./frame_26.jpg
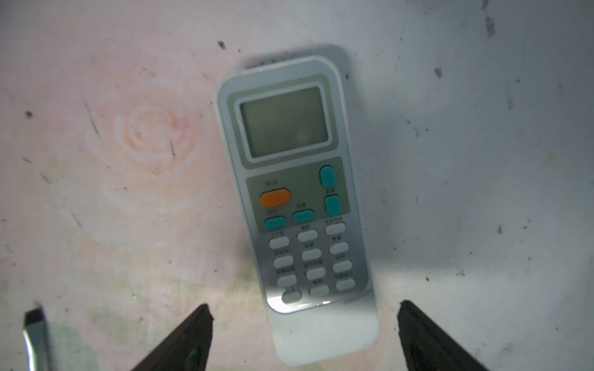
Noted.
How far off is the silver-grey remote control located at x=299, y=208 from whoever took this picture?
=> 9.8 centimetres
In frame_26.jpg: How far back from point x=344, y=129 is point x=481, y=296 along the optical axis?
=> 3.3 centimetres
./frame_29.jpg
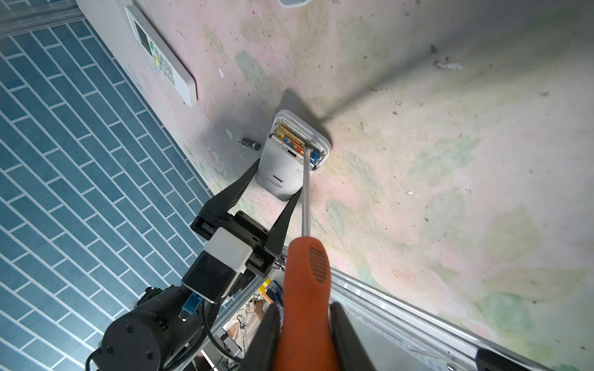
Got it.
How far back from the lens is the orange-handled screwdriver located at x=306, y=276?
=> 8.2 centimetres
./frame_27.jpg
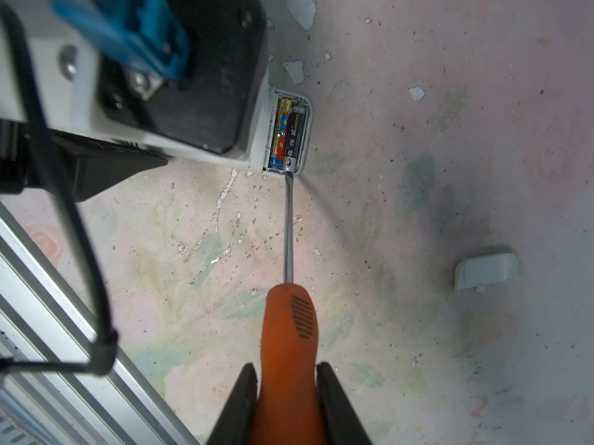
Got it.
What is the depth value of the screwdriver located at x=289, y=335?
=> 8.4 centimetres
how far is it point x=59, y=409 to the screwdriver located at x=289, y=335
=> 26.3 centimetres
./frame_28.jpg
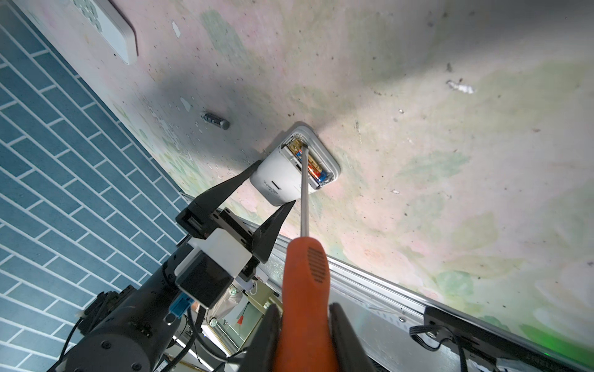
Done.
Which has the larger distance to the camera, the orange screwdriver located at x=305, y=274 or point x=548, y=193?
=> point x=548, y=193
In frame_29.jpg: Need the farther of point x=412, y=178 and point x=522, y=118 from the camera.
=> point x=412, y=178
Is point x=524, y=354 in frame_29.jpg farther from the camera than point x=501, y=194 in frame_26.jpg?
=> yes
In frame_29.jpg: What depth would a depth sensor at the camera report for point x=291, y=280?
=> 8.3 centimetres
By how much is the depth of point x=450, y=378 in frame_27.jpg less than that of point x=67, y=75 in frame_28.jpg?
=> 28.8 centimetres
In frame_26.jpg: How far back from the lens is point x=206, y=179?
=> 10.7 centimetres
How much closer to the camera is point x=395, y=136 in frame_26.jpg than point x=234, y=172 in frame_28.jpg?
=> 22.6 centimetres
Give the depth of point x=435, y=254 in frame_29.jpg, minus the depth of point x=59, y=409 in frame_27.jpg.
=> -3.0 centimetres
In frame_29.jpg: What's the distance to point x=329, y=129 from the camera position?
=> 17.3 centimetres
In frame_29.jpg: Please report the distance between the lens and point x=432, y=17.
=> 9.2 centimetres
